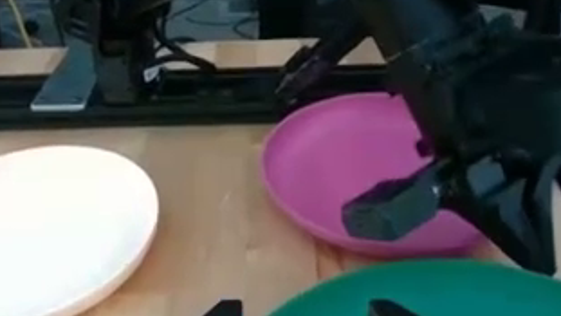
**Question:** Between the spot at (x=421, y=264) and the spot at (x=82, y=159), what's closest to the camera?
**Answer:** The spot at (x=421, y=264).

**Question:** Which is at less depth: the spot at (x=321, y=74) or the spot at (x=271, y=206)?
**Answer:** The spot at (x=271, y=206).

**Question:** quick q: the spot at (x=356, y=284) farther from cam than the spot at (x=204, y=203)? Reply YES or NO.
**Answer:** NO.

**Question:** Depth to the spot at (x=18, y=194), please. (Unit: centimetres)
**Answer:** 44.9 cm.

**Question:** Distance between the spot at (x=82, y=159) and the spot at (x=356, y=284) please
(Unit: centimetres)
**Answer:** 24.8 cm.

**Question:** Estimate the distance that separates the spot at (x=18, y=194) and the spot at (x=271, y=206). (Unit: centimetres)
**Answer:** 20.0 cm.

